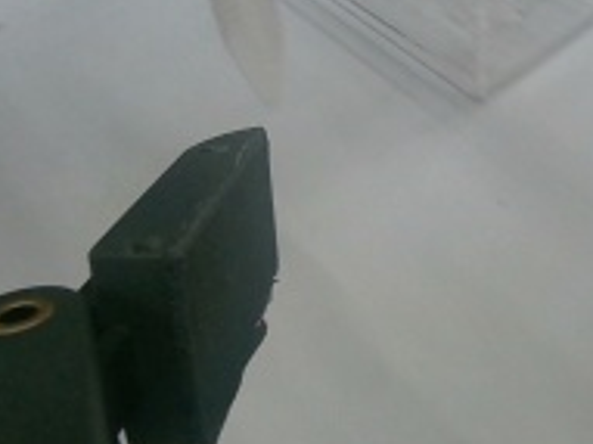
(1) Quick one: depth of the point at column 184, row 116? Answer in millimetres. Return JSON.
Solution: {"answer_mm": 268}
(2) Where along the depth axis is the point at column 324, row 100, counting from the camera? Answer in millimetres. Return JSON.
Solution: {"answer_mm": 261}
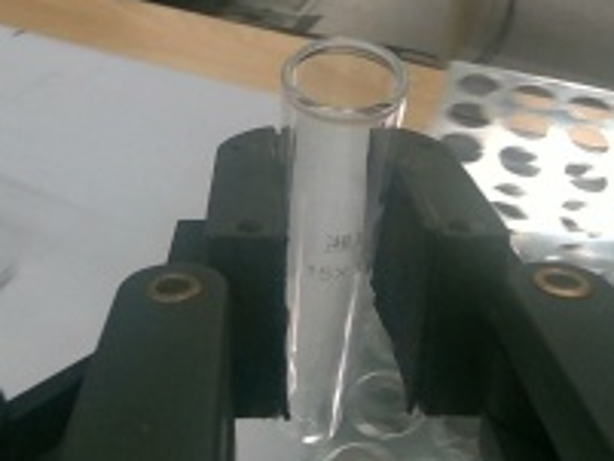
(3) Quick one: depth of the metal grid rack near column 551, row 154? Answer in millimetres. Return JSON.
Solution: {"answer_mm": 260}
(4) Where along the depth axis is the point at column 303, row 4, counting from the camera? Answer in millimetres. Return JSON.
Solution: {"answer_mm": 1874}
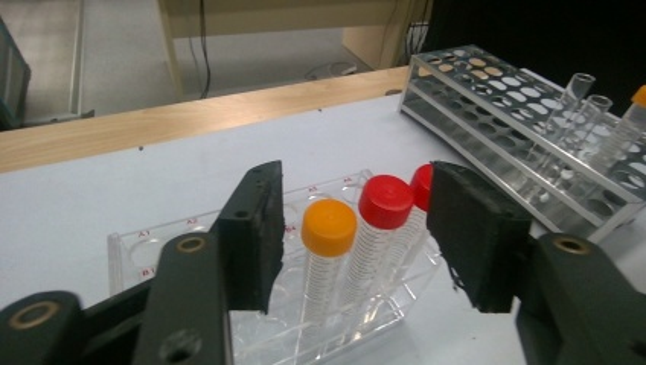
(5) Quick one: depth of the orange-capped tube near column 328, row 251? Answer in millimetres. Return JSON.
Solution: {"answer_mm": 123}
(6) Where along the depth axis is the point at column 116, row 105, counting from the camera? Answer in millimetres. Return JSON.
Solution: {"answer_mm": 1546}
